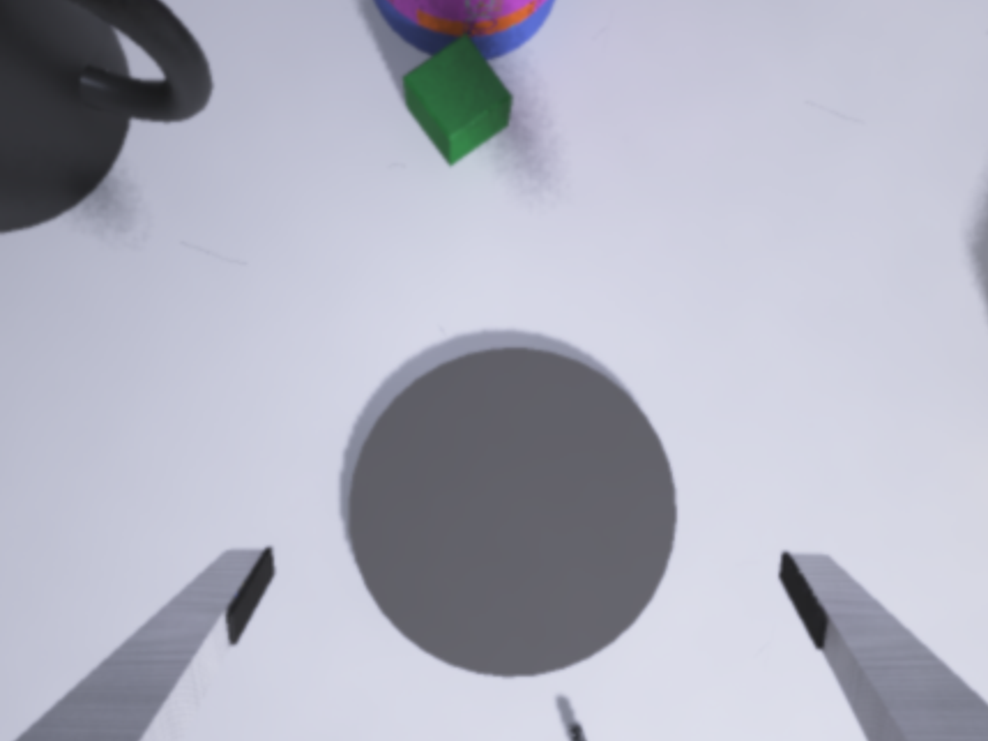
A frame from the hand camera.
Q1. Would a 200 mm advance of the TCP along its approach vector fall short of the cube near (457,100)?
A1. Nope.

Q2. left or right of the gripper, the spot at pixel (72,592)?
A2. left

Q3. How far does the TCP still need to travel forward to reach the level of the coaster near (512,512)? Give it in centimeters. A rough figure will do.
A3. 6 cm ahead.

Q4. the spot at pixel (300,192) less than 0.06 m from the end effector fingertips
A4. Nope.

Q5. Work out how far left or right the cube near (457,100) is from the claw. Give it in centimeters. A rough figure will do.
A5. For the cube near (457,100): 2 cm left.

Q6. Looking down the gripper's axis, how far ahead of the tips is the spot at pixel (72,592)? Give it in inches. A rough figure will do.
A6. Roughly 2 in.

